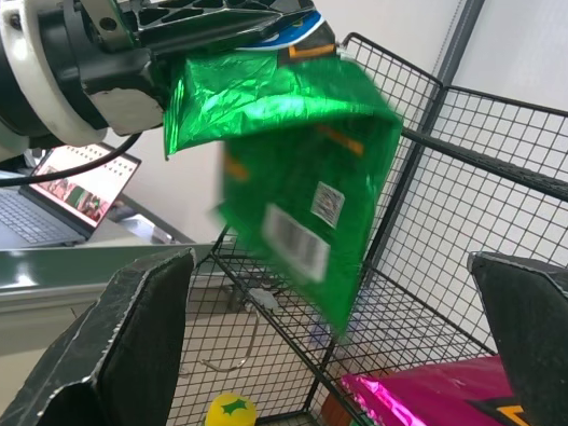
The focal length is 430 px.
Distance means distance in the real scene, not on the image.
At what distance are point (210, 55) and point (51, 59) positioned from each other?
0.062 m

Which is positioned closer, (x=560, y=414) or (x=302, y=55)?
(x=560, y=414)

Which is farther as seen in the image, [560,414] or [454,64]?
[454,64]

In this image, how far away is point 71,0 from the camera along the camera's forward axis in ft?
0.515

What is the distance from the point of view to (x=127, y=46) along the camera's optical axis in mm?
154

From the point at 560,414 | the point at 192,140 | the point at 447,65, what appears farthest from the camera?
the point at 447,65

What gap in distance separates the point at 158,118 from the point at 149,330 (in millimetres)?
125

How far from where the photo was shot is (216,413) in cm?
25.8

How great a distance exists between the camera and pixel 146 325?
2.84 inches

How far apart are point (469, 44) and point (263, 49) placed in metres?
0.762

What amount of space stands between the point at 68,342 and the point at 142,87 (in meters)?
0.118

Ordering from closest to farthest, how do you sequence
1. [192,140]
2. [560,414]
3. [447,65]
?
[560,414] → [192,140] → [447,65]

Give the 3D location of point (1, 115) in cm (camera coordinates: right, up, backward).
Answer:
(-11.5, 4.0, -17.6)

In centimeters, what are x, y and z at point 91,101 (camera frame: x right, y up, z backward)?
(-7.5, 4.3, -16.7)

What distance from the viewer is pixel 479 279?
0.325 feet

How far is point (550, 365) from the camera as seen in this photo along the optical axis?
7.2cm

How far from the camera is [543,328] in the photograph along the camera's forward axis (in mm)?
74

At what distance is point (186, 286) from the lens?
9.8 cm

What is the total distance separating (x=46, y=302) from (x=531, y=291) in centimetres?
54.8

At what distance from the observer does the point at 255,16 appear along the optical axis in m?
0.154

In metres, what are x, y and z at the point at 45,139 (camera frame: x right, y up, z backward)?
(-0.110, 0.034, -0.200)

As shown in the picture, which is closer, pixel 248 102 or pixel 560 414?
pixel 560 414
